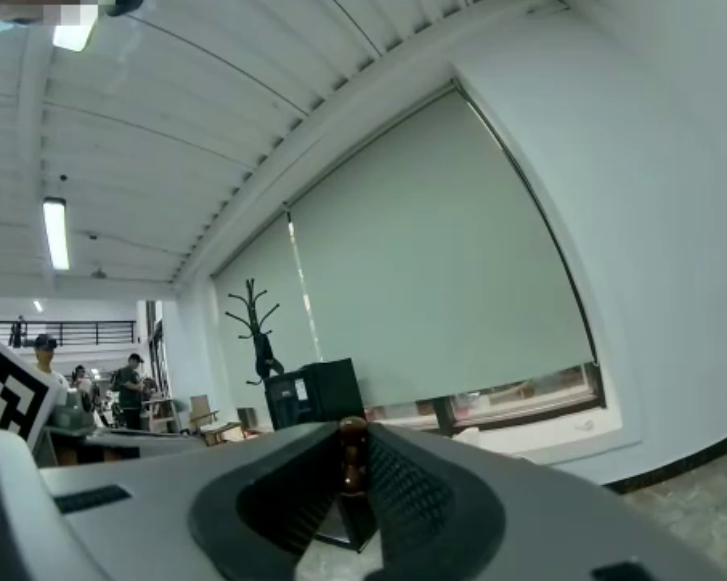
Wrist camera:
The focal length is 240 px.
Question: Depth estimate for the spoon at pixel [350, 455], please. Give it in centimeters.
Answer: 9.6 cm

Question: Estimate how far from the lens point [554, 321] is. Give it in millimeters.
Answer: 1044 mm

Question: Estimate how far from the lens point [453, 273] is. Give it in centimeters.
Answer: 136.6 cm

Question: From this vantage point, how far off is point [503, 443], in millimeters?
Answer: 1018 mm

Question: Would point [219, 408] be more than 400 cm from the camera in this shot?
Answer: no

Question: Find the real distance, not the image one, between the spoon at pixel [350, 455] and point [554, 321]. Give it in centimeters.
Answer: 136.1 cm

